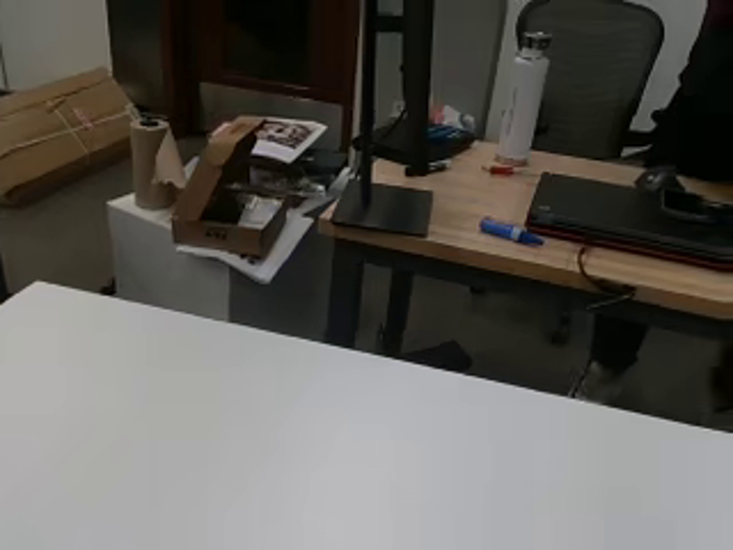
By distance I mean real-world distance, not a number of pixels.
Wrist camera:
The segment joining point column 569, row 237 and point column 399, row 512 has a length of 0.672 meters.
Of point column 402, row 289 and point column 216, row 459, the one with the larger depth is point column 402, row 289.
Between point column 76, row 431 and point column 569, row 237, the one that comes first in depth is point column 76, row 431.
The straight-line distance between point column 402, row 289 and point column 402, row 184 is 0.535 meters.
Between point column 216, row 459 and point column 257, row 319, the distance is 1.032 meters.
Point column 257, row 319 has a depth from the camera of 1.562 meters.
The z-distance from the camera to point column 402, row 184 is 1.230 meters.
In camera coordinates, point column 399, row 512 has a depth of 0.515 meters.
